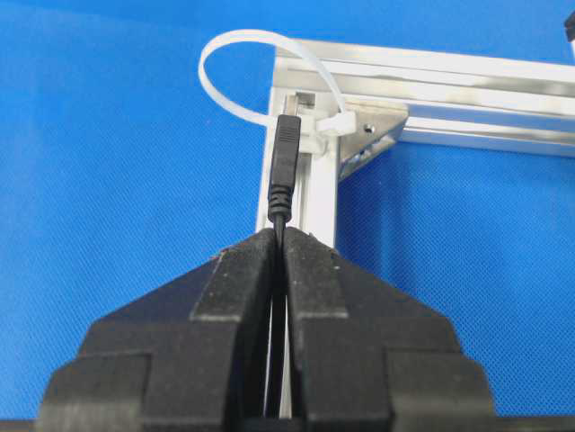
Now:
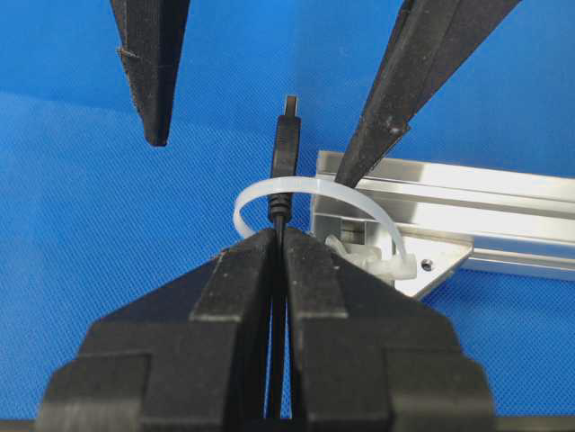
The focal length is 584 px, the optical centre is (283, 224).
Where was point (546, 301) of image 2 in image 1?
[474, 166]
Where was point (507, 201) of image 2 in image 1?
[437, 76]
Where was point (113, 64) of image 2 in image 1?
out of view
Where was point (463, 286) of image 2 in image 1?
[403, 156]
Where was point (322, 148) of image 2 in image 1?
hidden
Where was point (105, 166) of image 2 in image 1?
[92, 63]
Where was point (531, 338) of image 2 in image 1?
[460, 196]
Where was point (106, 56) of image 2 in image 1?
out of view
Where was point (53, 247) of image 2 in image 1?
[50, 129]
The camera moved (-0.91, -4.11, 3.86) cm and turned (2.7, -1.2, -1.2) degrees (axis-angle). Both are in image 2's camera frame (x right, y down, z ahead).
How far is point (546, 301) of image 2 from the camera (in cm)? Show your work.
In image 1: (474, 166)
Lens distortion: small
Without the rotation = (474, 166) rotated by (-2.7, 1.2, 1.2) degrees = (488, 198)
Disparity in y = 198 − 301 = -103 px
Pixels from centre = 198 − 224 = -26 px
Depth = (focal length × move down − pixels from centre × move ahead) / disparity = (584 × (-4.11) − (-26) × 3.86) / (-103) = (-2400.24 − (-100.36)) / (-103) = -2299.88 / (-103) = 22.3 cm
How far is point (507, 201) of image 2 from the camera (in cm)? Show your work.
In image 1: (437, 76)
Lens distortion: small
Without the rotation = (437, 76) rotated by (-2.7, 1.2, 1.2) degrees = (451, 108)
Disparity in y = 108 − 201 = -93 px
Pixels from centre = 108 − 224 = -116 px
Depth = (focal length × move down − pixels from centre × move ahead) / disparity = (584 × (-4.11) − (-116) × 3.86) / (-93) = (-2400.24 − (-447.76)) / (-93) = -1952.48 / (-93) = 21.0 cm
